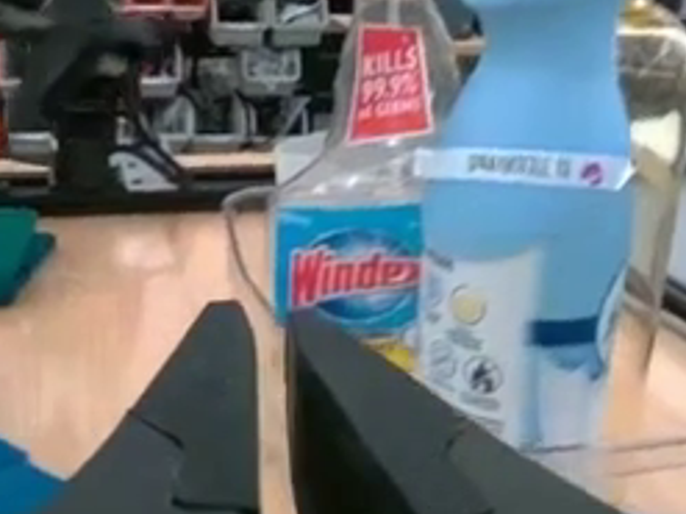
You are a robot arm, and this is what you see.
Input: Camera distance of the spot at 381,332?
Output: 43 cm.
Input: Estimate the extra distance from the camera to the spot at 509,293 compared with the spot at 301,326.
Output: 17 cm.
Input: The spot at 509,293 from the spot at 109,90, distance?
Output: 52 cm.
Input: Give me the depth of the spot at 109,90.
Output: 71 cm.
